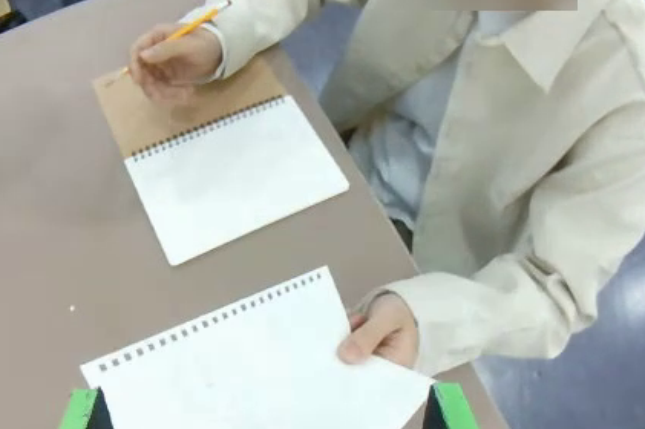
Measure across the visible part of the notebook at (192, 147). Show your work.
Real span ≈ 20.6 cm
Endpoints: (131, 175), (295, 103)
Span in pixels = √((295 - 131)² + (175 - 103)²) = 179 px
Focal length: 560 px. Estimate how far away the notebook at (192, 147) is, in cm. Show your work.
Depth = focal length × real span / span in pixels = 560 × 20.6 / 179 = 64.4 cm
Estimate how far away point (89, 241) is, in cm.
55.0
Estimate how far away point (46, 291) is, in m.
0.525
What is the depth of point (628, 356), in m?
1.525
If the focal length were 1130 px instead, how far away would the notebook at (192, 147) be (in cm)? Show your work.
Depth = focal length × real span / span in pixels = 1130 × 20.6 / 179 = 130.0 cm
